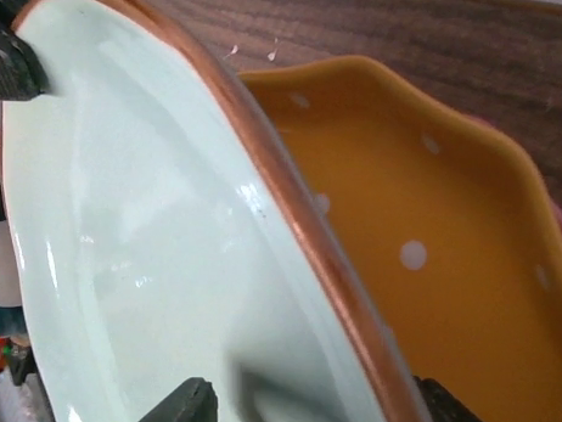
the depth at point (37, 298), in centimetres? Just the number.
17.6
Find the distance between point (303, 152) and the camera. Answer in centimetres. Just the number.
15.4
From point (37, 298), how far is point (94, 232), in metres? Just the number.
0.050
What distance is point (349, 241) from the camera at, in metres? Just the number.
0.140
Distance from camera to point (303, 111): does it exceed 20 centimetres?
no
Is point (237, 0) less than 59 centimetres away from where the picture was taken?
yes
